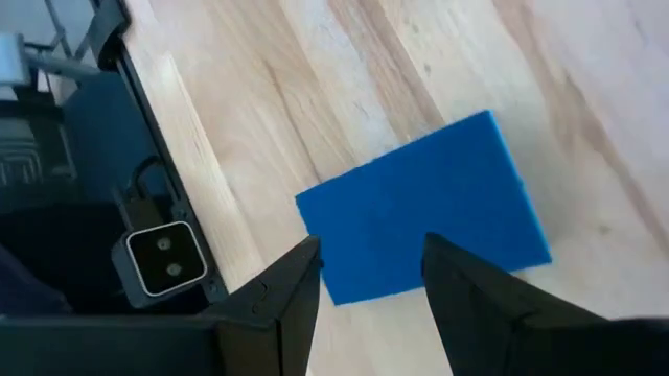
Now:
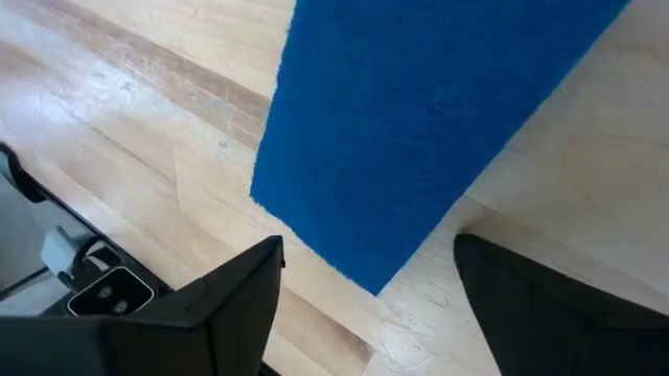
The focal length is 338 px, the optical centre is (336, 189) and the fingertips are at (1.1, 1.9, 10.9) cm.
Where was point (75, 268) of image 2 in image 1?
[133, 189]
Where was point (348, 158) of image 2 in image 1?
out of view
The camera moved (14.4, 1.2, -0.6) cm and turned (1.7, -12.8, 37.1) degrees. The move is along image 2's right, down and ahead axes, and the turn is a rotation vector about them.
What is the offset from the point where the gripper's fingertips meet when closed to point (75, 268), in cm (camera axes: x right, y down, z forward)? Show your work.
In image 1: (133, 189)
Lens distortion: small
Without the rotation = (133, 189) rotated by (-1.7, 12.8, -37.1) degrees = (259, 288)
Shift in x = 259 − 75 = 184 px
Pixels from centre = 259 − 336 = -77 px
Depth = (focal length × move right − pixels from centre × move ahead) / shift = (338 × 14.4 − (-77) × (-0.6)) / 184 = (4867.2 − 46.2) / 184 = 4821 / 184 = 26.2 cm
Right of the camera ≈ -20.5 cm
Down from the camera ≈ 6.2 cm
From the fingertips = (right, down, depth) − fingertips = (-20.5, 6.2, 26.2) − (1.1, 1.9, 10.9) = (-21.6, 4.3, 15.3) cm
Between the fingers? no
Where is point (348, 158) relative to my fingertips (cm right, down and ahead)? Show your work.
In image 1: out of view, so can't triangulate
Estimated depth ≈ 10.4 cm
Right of the camera = (x − centre x) × depth / focal length = (348 − 336) × 10.4 / 338 = 0.4 cm
Down from the camera = (y − centre y) × depth / focal length = (158 − 189) × 10.4 / 338 = -1.0 cm
From the fingertips = (right, down, depth) − fingertips = (0.4, -1.0, 10.4) − (1.1, 1.9, 10.9) = (-0.7, -2.9, -0.5) cm
Between the fingers? no
